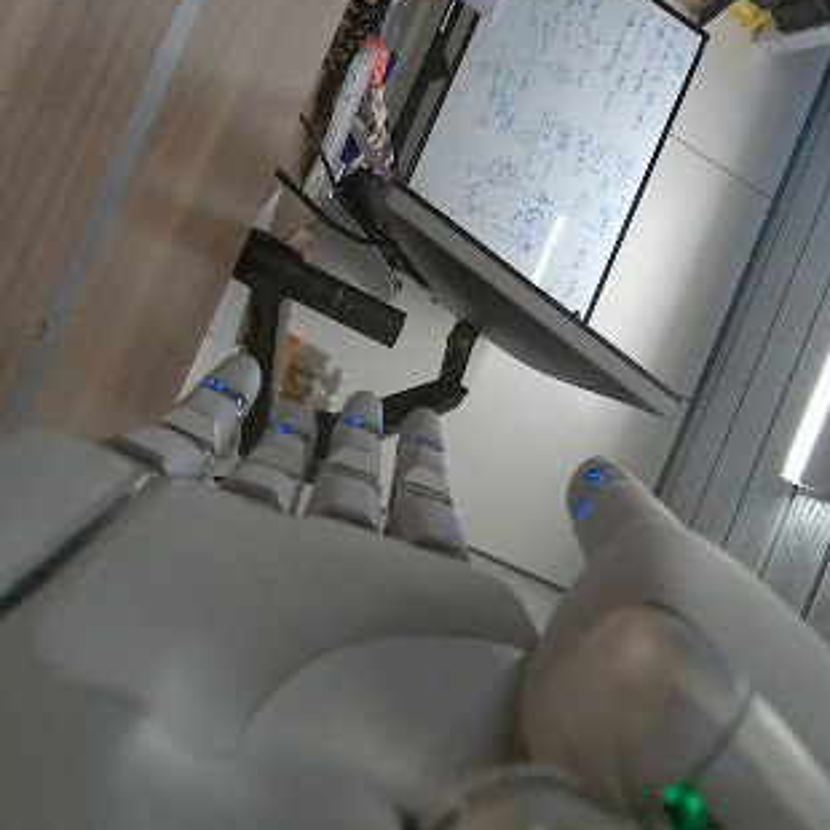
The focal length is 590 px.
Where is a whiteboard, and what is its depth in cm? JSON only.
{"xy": [574, 68], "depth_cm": 208.2}
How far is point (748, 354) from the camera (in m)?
2.299
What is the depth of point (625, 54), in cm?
211.9
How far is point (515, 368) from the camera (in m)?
2.381
